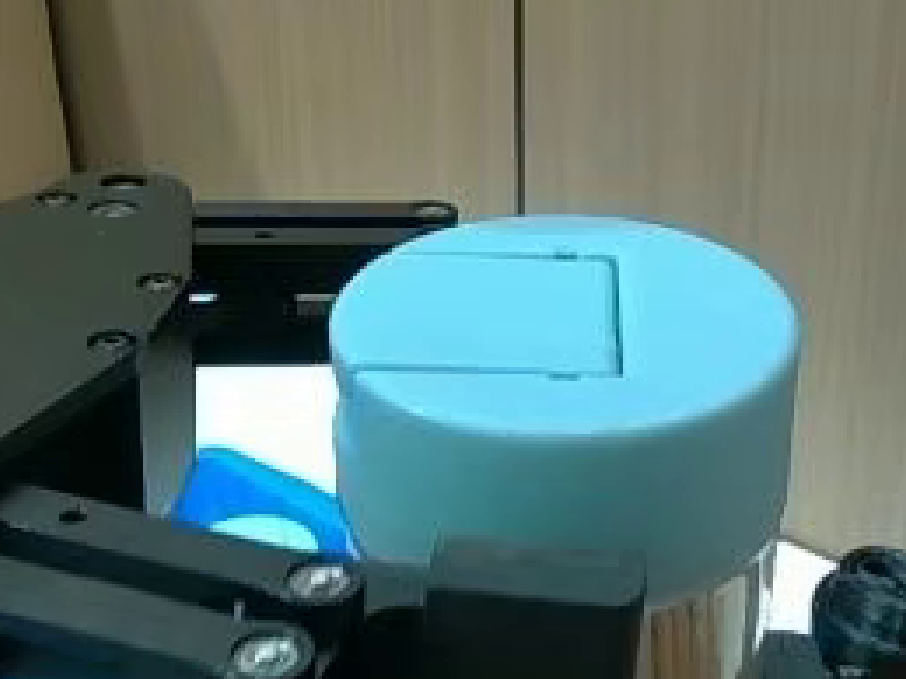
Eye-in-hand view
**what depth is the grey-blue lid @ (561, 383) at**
12.2 centimeters

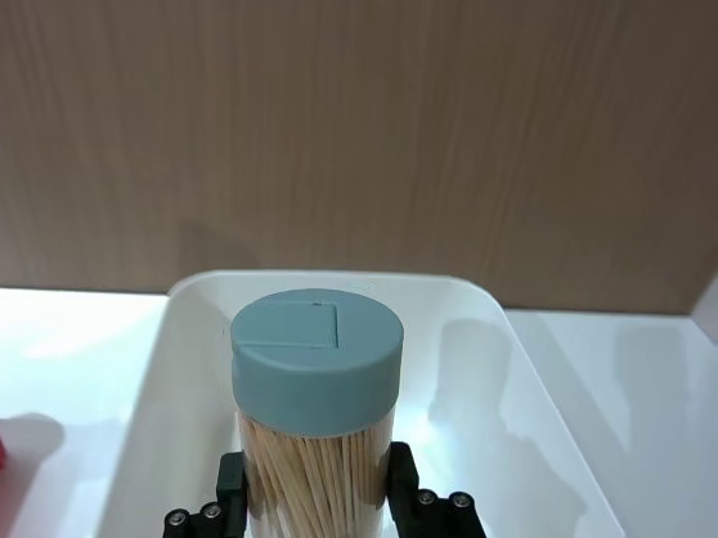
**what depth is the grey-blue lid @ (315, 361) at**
11.7 centimeters

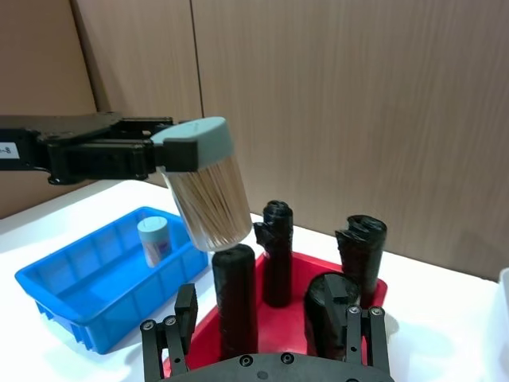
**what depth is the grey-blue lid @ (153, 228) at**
51.6 centimeters

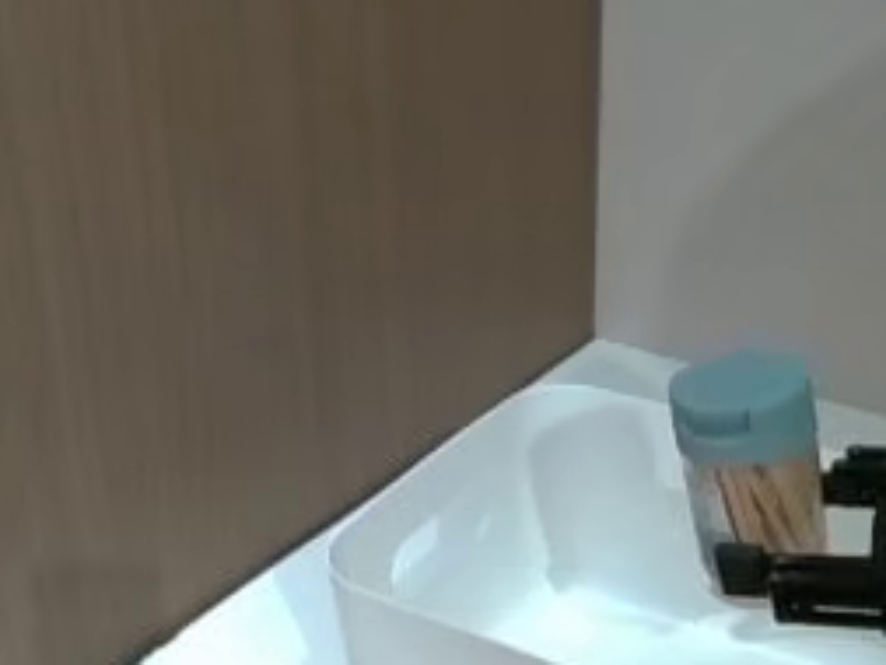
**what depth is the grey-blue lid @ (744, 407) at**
46.9 centimeters

